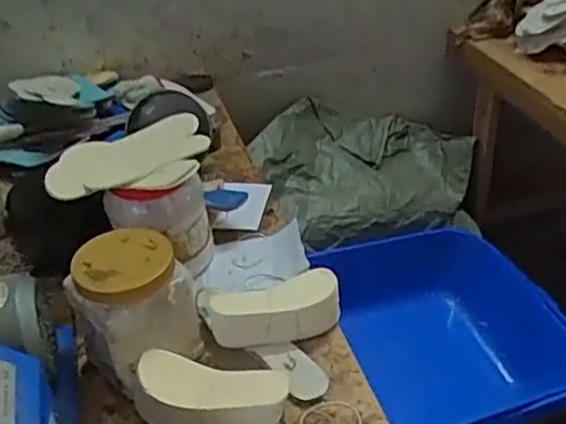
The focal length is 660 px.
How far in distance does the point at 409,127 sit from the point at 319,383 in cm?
114.9

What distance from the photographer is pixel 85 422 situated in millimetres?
813

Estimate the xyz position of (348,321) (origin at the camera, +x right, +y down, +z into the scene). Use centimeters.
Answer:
(16.4, 27.3, 164.4)

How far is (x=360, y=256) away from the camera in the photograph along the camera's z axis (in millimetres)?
1610

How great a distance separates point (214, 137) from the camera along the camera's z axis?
1291mm

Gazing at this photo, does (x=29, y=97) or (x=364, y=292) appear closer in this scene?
(x=29, y=97)

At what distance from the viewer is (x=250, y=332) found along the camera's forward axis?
0.874m

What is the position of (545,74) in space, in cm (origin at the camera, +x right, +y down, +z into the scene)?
(58.6, -30.7, 145.2)

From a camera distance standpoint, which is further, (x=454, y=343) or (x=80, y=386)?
(x=454, y=343)

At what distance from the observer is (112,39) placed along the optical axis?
4.945 ft

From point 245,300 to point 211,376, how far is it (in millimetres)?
112

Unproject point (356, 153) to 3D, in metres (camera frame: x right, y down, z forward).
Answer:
(0.202, -0.160, 1.812)

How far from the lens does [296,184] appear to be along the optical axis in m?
1.630

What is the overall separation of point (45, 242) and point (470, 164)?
3.932 feet

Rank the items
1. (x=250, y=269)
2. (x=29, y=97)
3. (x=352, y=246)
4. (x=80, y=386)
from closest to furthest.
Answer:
(x=80, y=386) → (x=250, y=269) → (x=29, y=97) → (x=352, y=246)

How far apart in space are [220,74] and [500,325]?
952 mm

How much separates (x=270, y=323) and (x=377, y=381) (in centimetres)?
86.9

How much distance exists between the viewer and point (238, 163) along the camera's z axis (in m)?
1.294

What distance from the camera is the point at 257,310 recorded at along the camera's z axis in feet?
2.779

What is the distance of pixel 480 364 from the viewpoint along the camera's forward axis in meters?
1.676

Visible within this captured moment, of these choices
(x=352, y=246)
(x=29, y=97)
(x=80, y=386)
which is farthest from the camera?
(x=352, y=246)

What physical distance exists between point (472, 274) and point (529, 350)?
23.5cm

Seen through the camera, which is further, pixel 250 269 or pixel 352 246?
pixel 352 246
